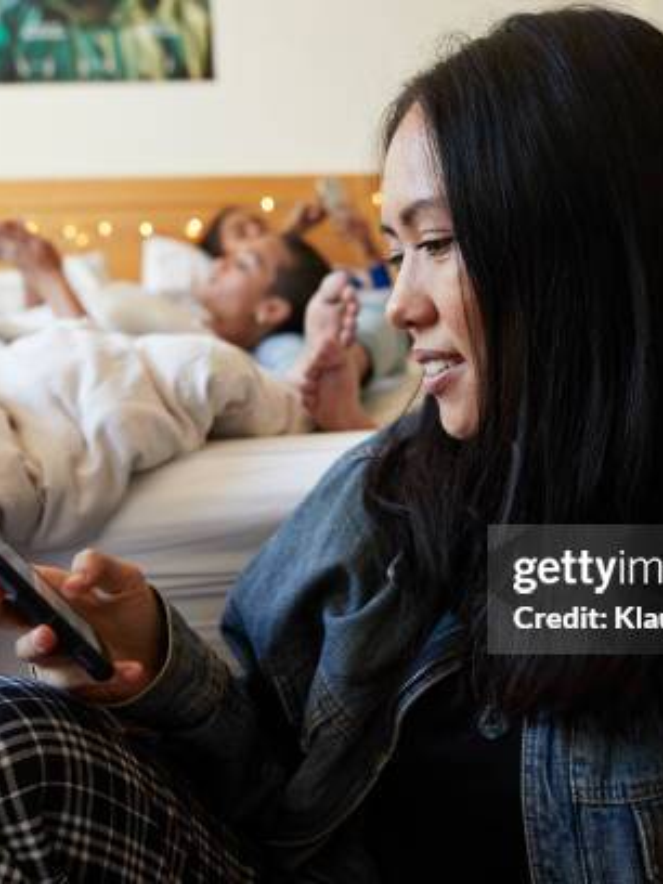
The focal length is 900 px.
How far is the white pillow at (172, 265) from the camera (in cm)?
227.0
